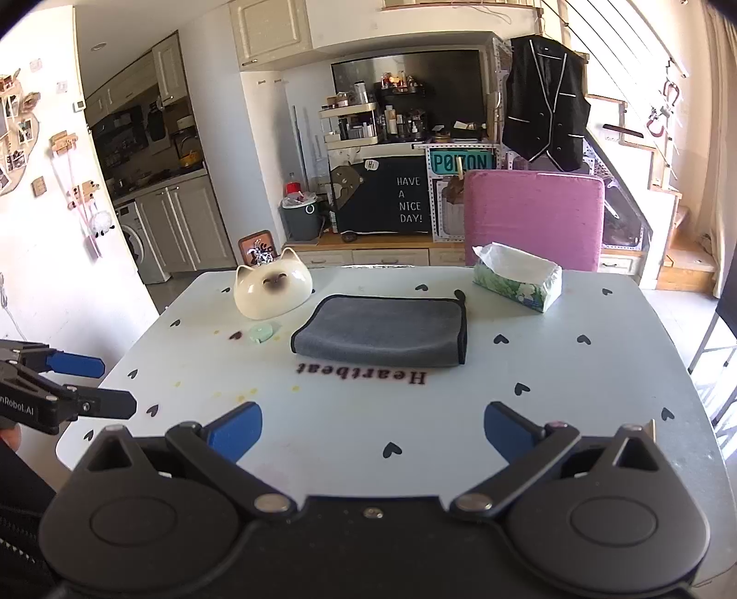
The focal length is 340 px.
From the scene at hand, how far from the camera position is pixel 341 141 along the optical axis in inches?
71.56

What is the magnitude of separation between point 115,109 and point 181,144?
0.844 meters

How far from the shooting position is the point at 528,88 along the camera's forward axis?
4.149 feet

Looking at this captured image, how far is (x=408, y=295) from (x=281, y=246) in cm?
176.1

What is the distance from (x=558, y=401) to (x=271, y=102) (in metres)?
2.323

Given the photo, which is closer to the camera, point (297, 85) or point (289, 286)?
point (289, 286)

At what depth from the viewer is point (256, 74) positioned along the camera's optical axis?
5.437 feet

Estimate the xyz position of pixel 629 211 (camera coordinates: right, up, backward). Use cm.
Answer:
(150.1, 63.7, -153.8)

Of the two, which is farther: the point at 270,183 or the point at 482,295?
the point at 270,183

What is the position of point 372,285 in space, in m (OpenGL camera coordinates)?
(-0.006, 0.075, -0.761)

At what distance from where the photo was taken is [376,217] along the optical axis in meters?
2.063

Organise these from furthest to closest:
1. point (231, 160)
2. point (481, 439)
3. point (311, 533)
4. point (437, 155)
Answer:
point (231, 160)
point (437, 155)
point (481, 439)
point (311, 533)

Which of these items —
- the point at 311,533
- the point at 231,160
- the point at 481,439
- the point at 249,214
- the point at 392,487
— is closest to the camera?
the point at 311,533

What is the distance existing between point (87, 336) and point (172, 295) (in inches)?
67.96

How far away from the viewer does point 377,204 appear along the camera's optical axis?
2007 mm

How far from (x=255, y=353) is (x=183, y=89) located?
214.1cm

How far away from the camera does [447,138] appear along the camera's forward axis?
5.858 ft

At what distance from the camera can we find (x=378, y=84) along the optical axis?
5.614 feet

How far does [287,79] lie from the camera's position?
1.911 m

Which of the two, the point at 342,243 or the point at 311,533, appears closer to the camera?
the point at 311,533

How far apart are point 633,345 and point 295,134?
239.2cm

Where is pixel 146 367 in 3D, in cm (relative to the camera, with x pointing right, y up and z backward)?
(-49.9, -10.6, -62.0)

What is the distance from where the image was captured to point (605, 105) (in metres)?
1.216
